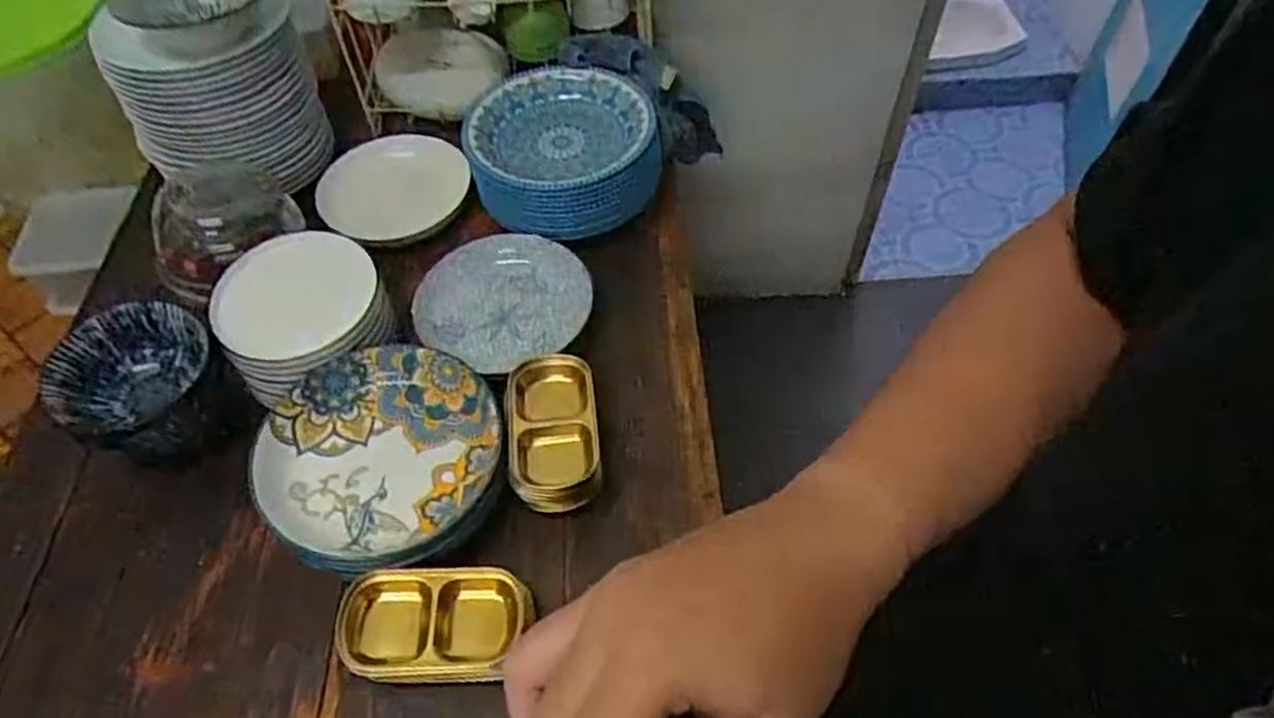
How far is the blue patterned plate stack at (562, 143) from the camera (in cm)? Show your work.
Edge pixels: (463, 151), (664, 151)
Real span ≈ 25.3 cm
Span in the image = 664 − 463 = 201 px
Focal length ≈ 770 px
Depth = focal length × real span ÷ span in the image = 770 × 25.3 ÷ 201 = 96.9 cm
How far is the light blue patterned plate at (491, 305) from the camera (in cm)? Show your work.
Edge pixels: (412, 304), (593, 304)
Real span ≈ 21.1 cm
Span in the image = 593 − 412 = 181 px
Depth = focal length × real span ÷ span in the image = 770 × 21.1 ÷ 181 = 89.8 cm
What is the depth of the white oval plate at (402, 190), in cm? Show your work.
Edge pixels: (316, 188), (470, 188)
Real span ≈ 22.9 cm
Span in the image = 470 − 316 = 154 px
Depth = focal length × real span ÷ span in the image = 770 × 22.9 ÷ 154 = 114.5 cm
